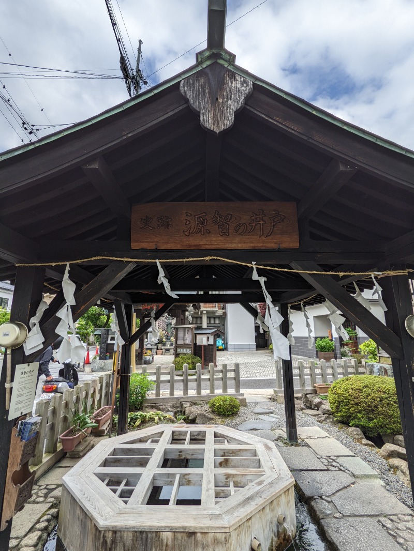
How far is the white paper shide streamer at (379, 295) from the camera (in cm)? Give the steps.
Endpoints: (372, 274), (383, 310)
Real span ≈ 39.4 cm
Span in pixels = sqrt((383 - 372)^2 + (310 - 274)^2) = 38 px
Focal length ≈ 270 px
Distance = focal length * real span / span in pixels = 270 * 39.4 / 38 = 279.9 cm
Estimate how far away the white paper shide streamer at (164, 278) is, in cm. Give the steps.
Endpoints: (155, 260), (175, 298)
Real span ≈ 42.7 cm
Span in pixels = sqrt((175 - 155)^2 + (298 - 260)^2) = 43 px
Distance = focal length * real span / span in pixels = 270 * 42.7 / 43 = 268.1 cm
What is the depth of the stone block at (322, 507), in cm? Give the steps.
Endpoints: (310, 507), (334, 507)
Real span ≈ 28.6 cm
Span in pixels = 334 - 310 = 24 px
Distance = focal length * real span / span in pixels = 270 * 28.6 / 24 = 321.8 cm
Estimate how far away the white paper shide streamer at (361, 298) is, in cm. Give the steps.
Endpoints: (354, 284), (371, 309)
Real span ≈ 35.6 cm
Span in pixels = sqrt((371 - 354)^2 + (309 - 284)^2) = 30 px
Distance = focal length * real span / span in pixels = 270 * 35.6 / 30 = 320.4 cm
